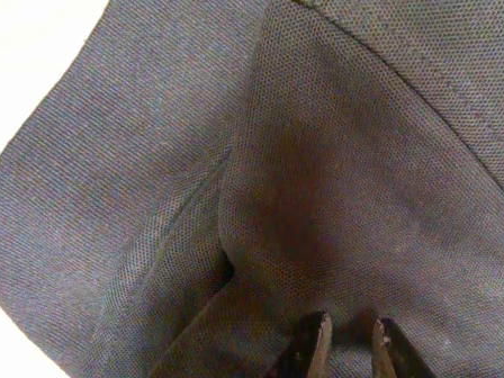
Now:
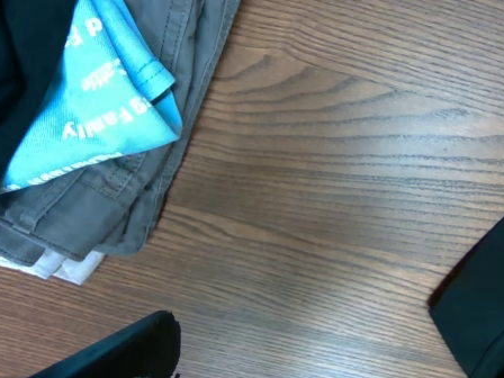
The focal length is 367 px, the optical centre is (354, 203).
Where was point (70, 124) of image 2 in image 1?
out of view
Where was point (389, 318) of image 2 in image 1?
out of view
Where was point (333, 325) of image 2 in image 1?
out of view
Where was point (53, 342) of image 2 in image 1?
out of view
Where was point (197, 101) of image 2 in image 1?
out of view
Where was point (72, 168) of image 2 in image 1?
out of view
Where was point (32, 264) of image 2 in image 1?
out of view
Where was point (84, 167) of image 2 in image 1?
out of view
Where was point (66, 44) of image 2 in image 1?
out of view
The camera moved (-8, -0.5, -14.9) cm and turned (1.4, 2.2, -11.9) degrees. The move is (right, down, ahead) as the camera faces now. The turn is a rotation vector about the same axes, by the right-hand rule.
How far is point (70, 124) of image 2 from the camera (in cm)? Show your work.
In image 1: out of view, so can't triangulate
Depth by eye ≈ 18.9 cm
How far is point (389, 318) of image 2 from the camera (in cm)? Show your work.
In image 1: out of view, so can't triangulate
Depth by eye ≈ 29.0 cm
